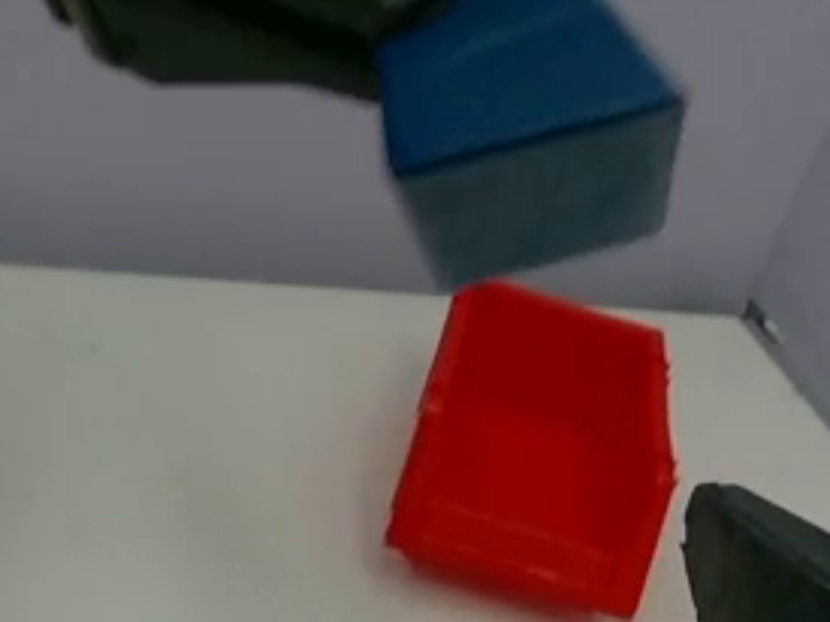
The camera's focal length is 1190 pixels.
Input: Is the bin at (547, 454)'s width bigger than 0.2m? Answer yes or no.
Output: no
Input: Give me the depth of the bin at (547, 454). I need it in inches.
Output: 25.0in
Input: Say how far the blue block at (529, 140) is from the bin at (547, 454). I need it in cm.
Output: 52.4cm
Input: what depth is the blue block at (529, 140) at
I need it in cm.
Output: 12.6cm
